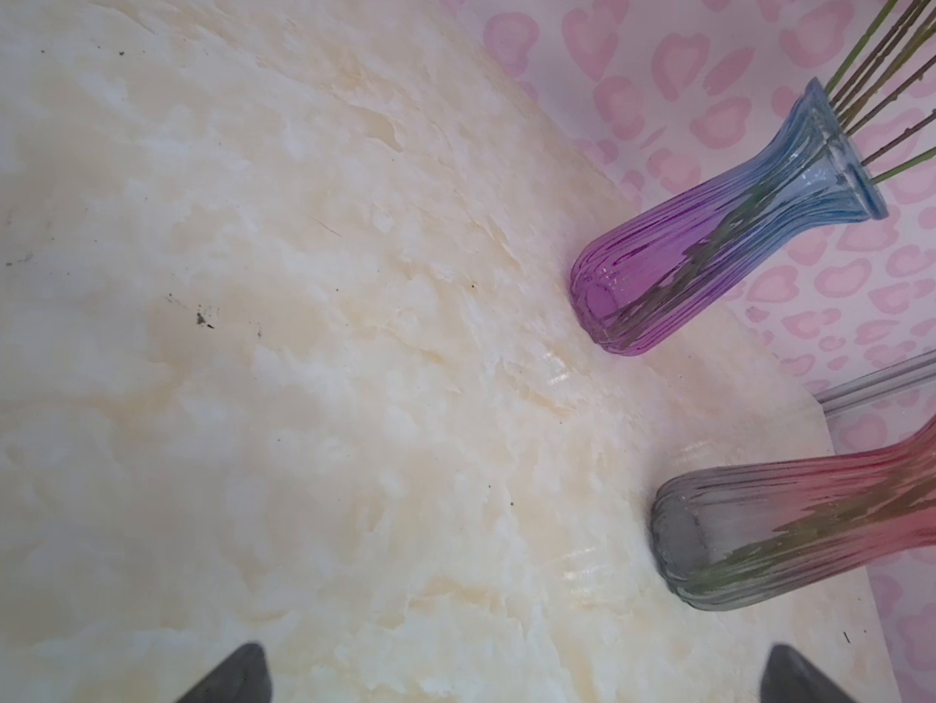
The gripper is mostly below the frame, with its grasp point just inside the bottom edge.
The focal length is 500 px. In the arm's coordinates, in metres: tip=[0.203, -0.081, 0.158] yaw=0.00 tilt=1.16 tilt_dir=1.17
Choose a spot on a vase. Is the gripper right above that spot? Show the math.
Vase: at (665, 262)
Where the gripper would land: (238, 697)
Offset right in the image ≈ 0.223 m
Offset up in the image ≈ 0.281 m
Image right, in the arm's axes = (cos(yaw), sin(yaw)) = (cos(0.00), sin(0.00)) = (1.000, 0.000)
Image up, in the arm's axes = (-sin(yaw), cos(yaw)) = (0.000, 1.000)
Move = offset right * image right + offset up * image up = 0.223 * (1.000, 0.000) + 0.281 * (0.000, 1.000) = (0.223, 0.281) m
Goal = tip + move = (0.203, -0.081) + (0.223, 0.281) = (0.426, 0.200) m
Length of the move = sqrt(0.223^2 + 0.281^2) = 0.359 m
Lined up (within 0.02 m)? 0.359 >= 0.02, so no
